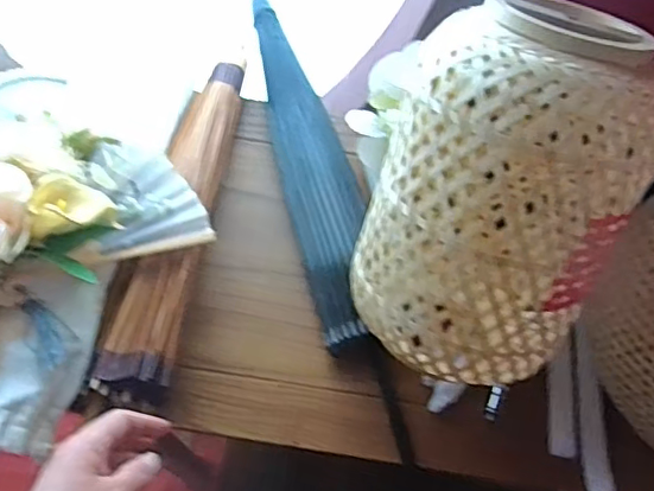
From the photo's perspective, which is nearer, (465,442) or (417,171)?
(417,171)

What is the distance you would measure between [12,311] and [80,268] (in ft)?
0.24

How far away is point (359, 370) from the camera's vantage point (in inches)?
26.54

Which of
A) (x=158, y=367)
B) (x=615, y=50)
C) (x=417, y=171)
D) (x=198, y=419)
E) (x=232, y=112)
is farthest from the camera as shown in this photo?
(x=232, y=112)

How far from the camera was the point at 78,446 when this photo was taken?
45.6 cm

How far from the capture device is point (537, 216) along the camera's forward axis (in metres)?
0.45

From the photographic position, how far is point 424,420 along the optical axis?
0.66 meters

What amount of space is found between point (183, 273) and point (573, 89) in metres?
0.37

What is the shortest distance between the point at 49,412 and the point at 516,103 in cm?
45.5

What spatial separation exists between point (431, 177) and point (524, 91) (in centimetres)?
8.9

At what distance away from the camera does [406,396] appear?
66.4cm

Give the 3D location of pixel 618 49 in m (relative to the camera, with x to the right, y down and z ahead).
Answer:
(0.190, -0.128, 0.440)

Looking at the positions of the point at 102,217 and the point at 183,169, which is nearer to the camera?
the point at 102,217

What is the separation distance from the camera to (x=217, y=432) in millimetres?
634

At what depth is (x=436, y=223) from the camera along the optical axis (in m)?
0.48

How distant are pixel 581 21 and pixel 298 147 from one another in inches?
13.11

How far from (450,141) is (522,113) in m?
0.06

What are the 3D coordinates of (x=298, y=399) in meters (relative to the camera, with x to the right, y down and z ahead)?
(-0.028, 0.152, 0.657)

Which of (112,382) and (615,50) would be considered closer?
(615,50)

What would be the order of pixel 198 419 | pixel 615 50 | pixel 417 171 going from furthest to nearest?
pixel 198 419 > pixel 417 171 > pixel 615 50

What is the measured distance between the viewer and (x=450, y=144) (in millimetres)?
463

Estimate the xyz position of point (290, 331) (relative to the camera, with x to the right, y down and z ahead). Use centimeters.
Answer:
(-3.8, 8.8, 68.0)

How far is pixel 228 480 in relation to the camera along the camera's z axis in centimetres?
103.8
